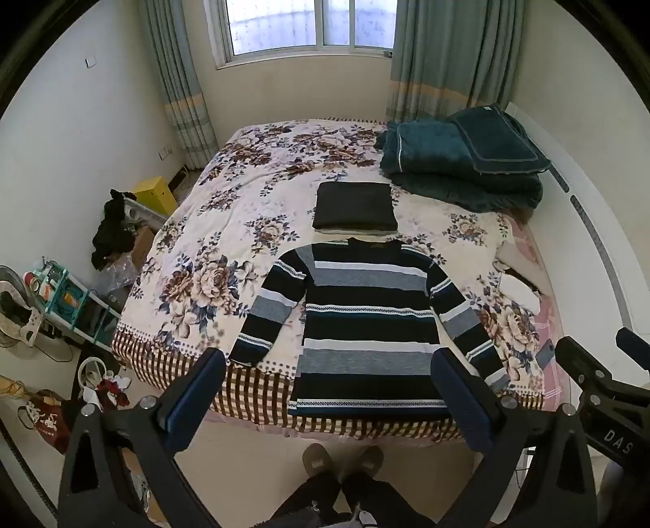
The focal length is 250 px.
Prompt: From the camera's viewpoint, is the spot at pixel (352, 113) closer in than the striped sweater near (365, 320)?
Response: no

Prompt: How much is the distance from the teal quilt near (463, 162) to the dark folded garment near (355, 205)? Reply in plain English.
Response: Just about 20.4 in.

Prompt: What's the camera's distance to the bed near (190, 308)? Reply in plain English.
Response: I'd estimate 30.0 in.

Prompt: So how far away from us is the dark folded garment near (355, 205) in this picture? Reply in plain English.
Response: 34.4 in, roughly.

